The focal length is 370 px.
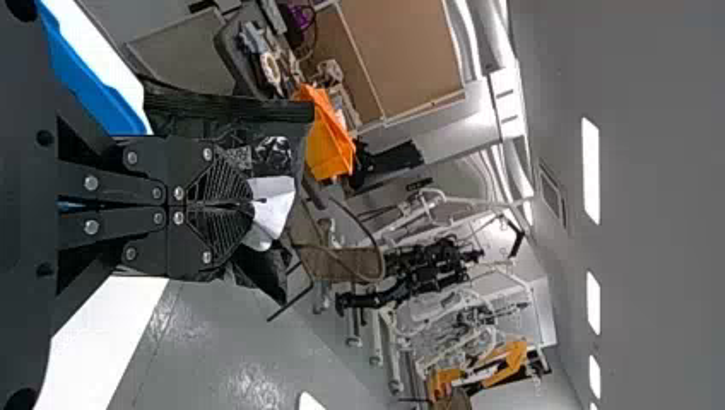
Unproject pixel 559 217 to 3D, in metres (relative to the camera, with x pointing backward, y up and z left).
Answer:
(-5.086, -0.197, -2.647)

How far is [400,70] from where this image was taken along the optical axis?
3584 mm

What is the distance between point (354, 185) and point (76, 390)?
16.251ft

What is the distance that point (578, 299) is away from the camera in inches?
220.92

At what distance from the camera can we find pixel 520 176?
5506 mm

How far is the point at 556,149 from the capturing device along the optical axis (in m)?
4.519

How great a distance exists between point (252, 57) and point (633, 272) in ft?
13.706

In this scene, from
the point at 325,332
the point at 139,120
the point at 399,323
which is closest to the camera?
the point at 139,120

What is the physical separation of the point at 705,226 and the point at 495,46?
110.12 inches

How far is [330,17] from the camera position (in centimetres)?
322.6

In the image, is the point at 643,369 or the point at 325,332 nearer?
the point at 325,332

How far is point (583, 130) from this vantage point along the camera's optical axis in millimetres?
3641

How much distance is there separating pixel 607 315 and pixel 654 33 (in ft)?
11.972

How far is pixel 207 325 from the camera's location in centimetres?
178.5

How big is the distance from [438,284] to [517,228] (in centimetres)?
81.7

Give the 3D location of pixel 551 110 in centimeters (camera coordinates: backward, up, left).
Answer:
(-430.8, 109.2, -214.4)

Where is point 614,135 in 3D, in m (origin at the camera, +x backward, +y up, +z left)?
(-3.282, 0.605, -2.203)

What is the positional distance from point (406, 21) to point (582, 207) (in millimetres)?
2997

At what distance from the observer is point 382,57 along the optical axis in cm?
348.5

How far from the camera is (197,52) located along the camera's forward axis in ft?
5.826

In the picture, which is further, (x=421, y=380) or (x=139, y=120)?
(x=421, y=380)

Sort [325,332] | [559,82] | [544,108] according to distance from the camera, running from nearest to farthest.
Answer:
[325,332]
[559,82]
[544,108]
